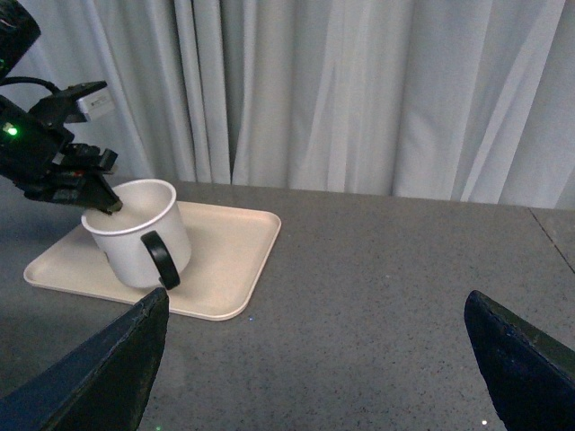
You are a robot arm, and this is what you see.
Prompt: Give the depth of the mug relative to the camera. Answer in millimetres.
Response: about 365 mm

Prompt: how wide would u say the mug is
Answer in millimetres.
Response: about 95 mm

